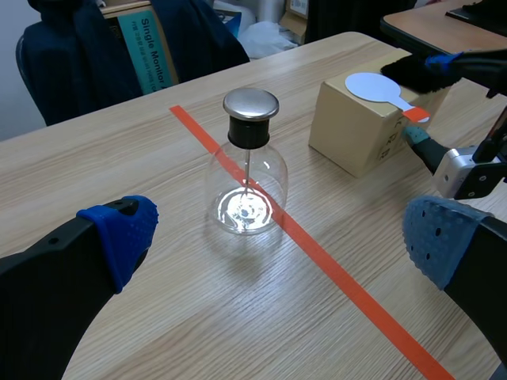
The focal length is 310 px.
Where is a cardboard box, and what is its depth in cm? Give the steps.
Pixel: (135, 23)
Edge pixels: (127, 49), (162, 31)
Size in the image = √((162 − 127)² + (49 − 31)²) = 39 px
Physical size ≈ 7.4 cm
Depth = focal length × physical size / size in the image = 310 × 7.4 / 39 = 58.8 cm
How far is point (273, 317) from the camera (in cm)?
30.3
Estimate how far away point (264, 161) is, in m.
0.311
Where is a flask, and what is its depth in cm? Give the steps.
Pixel: (240, 201)
Edge pixels: (210, 161), (283, 161)
Size in the image = 283 − 210 = 73 px
Physical size ≈ 7.7 cm
Depth = focal length × physical size / size in the image = 310 × 7.7 / 73 = 32.7 cm
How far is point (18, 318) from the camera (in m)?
0.061
